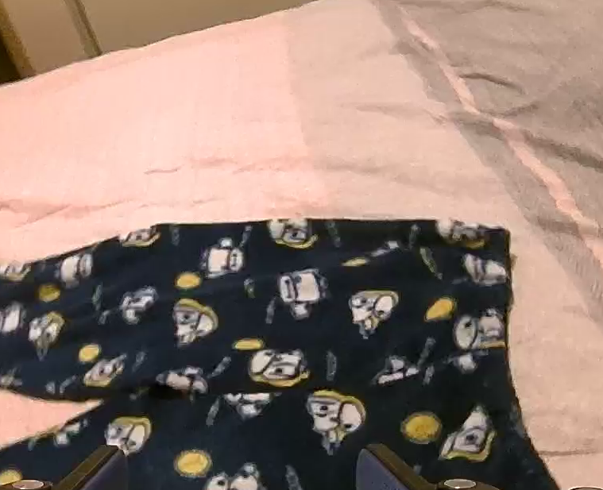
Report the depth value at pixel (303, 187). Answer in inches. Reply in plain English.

Pixel (303, 187) appears at a camera distance of 31.1 inches.

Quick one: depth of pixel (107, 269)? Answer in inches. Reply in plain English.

The camera sees pixel (107, 269) at a depth of 28.5 inches.

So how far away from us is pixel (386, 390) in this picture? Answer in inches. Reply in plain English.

The range from the camera to pixel (386, 390) is 19.6 inches.

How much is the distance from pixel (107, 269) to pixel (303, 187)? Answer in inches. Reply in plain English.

A string stretched from pixel (107, 269) to pixel (303, 187) would measure 10.9 inches.

